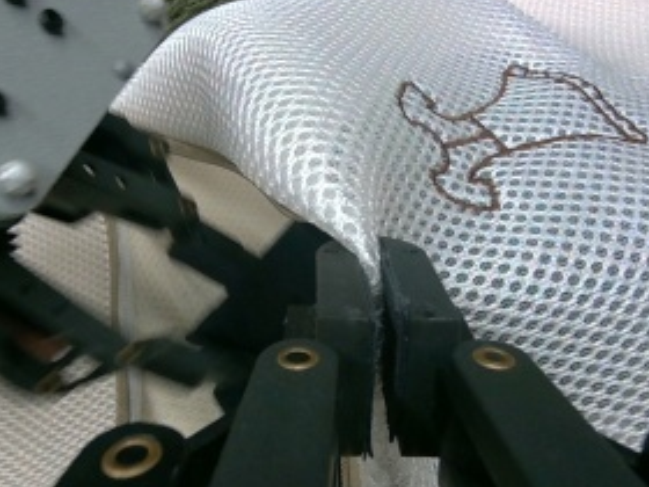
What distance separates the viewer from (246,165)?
14.0 cm

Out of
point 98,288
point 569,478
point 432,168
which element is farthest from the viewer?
point 98,288

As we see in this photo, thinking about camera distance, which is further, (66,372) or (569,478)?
(66,372)

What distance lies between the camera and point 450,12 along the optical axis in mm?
212

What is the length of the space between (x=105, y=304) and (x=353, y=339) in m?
0.178

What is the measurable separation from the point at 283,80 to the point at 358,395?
0.318ft

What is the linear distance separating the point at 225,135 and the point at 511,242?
0.090 metres

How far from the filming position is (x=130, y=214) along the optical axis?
0.162 metres

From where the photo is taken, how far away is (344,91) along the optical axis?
0.152 meters

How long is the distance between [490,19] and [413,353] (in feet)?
0.614

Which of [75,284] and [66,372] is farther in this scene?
[75,284]

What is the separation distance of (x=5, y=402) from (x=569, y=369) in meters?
0.203

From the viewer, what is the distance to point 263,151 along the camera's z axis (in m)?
0.132

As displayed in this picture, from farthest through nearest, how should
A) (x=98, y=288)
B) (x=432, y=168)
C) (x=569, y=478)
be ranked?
(x=98, y=288) > (x=432, y=168) > (x=569, y=478)

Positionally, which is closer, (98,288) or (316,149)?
(316,149)

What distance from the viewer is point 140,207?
0.160 metres

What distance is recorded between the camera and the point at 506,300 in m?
0.128

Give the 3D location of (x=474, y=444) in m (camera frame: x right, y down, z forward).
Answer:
(0.019, 0.025, 0.063)

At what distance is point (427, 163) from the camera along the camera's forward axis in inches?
6.25

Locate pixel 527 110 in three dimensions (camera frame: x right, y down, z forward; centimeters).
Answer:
(7.4, -4.9, 18.4)

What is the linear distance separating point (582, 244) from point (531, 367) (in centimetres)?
8.5

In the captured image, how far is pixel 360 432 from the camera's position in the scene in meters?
0.082

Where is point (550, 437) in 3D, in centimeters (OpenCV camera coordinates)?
(2.6, 2.2, 5.7)
